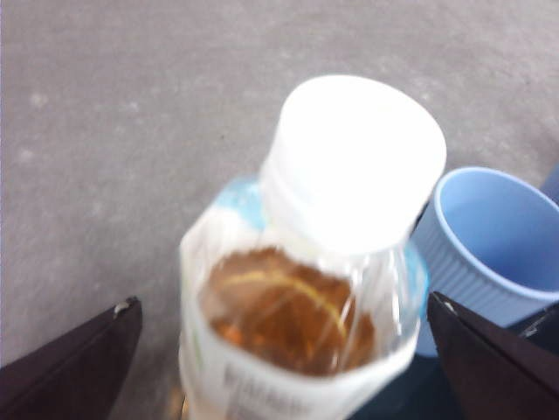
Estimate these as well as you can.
[request] I want to touch the white cap. How should I move, in my own frame? Reply in plain English.
[reply] Relative to the gripper's fingertips, the white cap is positioned 1.0 cm to the right, 5.6 cm up and 4.5 cm back.
[request] I need to line up with the blue cup at <486, 235>. How far sideways? Reply in plain English.
[reply] The side offset from the fingertips to the blue cup at <486, 235> works out to 12.7 cm to the right.
